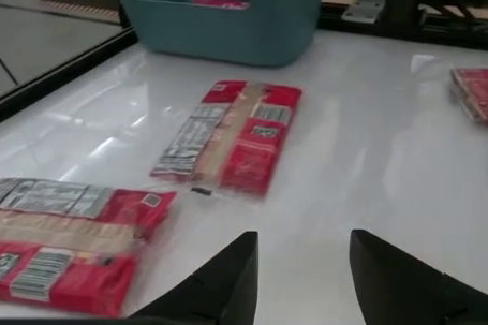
Q: In the wrist cam view, is the teal basket at (259, 35) up or down from where the gripper points, and by how much?
A: up by 8.7 cm
Q: What is the remaining forward travel for the fingers to reach the red popcorn bag at (41, 247)?
A: roughly 11.0 cm
Q: State whether the red popcorn bag at (41, 247) appears left or right of the gripper.
A: left
